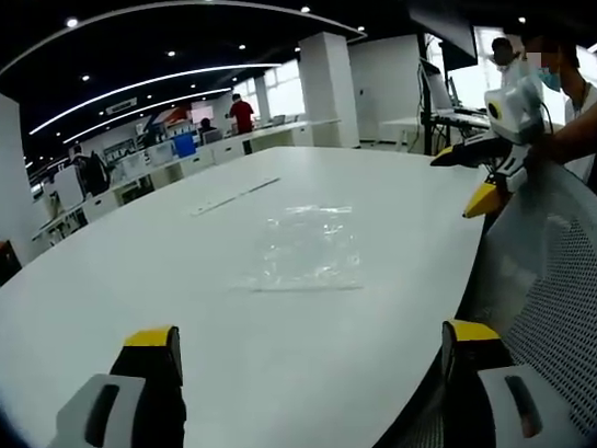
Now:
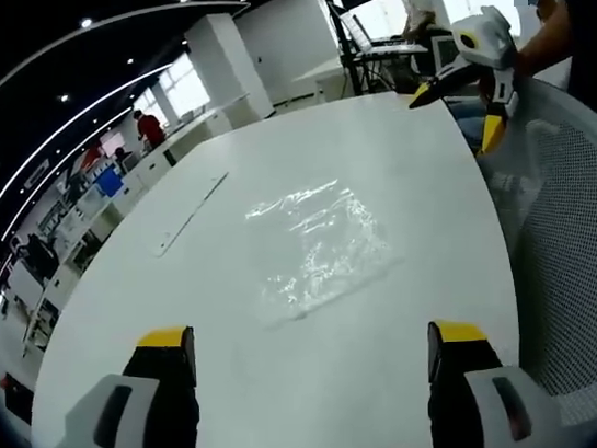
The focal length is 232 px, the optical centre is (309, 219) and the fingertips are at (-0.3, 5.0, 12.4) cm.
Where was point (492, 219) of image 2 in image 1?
[460, 284]
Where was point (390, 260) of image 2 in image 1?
[352, 282]
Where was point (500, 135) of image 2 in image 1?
[494, 207]
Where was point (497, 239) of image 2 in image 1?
[454, 296]
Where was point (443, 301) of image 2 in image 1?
[371, 328]
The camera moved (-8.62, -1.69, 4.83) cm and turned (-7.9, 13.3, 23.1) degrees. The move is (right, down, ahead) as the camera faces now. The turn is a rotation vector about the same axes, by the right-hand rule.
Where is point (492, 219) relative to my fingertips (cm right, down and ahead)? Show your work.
Match in image 1: (460, 284)
Lens distortion: too large to triangulate
Estimated depth ≈ 21.7 cm
Right of the camera ≈ 22.3 cm
Down from the camera ≈ 0.0 cm
Offset = (right, down, depth) - fingertips = (22.3, 0.0, 21.7) - (-0.3, 5.0, 12.4) = (22.6, -5.0, 9.3) cm
Between the fingers? no
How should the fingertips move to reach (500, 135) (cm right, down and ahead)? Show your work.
Match in image 1: (494, 207)
Lens distortion: too large to triangulate
Estimated depth ≈ 17.7 cm
Right of the camera ≈ 21.0 cm
Down from the camera ≈ -9.3 cm
Offset = (right, down, depth) - fingertips = (21.0, -9.3, 17.7) - (-0.3, 5.0, 12.4) = (21.3, -14.3, 5.3) cm
Between the fingers? no
